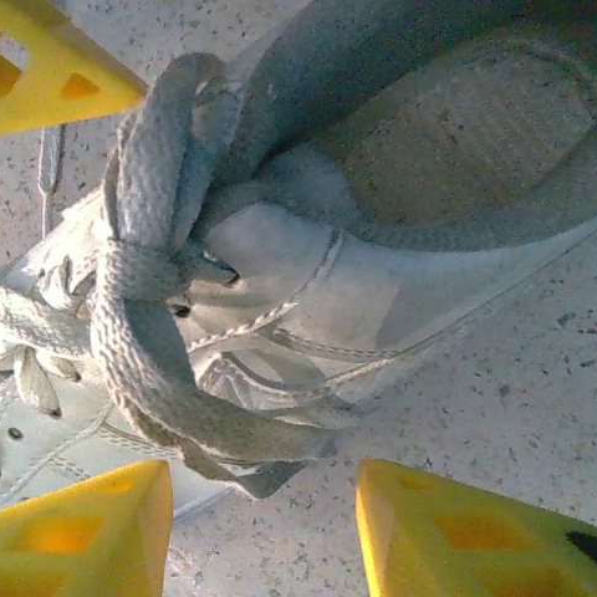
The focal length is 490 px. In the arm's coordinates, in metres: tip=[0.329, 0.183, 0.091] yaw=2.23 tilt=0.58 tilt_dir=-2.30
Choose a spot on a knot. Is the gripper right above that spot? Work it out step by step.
Knot: pixel (137, 273)
Where the gripper would land: (290, 425)
Error right in the picture ≈ -0.013 m
Error up in the picture ≈ 0.035 m
Picture right, in the arm's axes = (cos(yaw), sin(yaw)) = (cos(2.23), sin(2.23)) = (-0.612, 0.790)
Picture up, in the arm's axes = (-sin(yaw), cos(yaw)) = (-0.790, -0.612)
Move = error right × picture right + error up × picture up = -0.013 × (-0.612, 0.790) + 0.035 × (-0.790, -0.612) = (-0.020, -0.032) m
Target = tip + move = (0.329, 0.183) + (-0.020, -0.032) = (0.309, 0.151) m
Distance to move = √((-0.020)² + (-0.032)²) = 0.038 m
Lined up (within 0.02 m)? 0.038 ≥ 0.02, so no
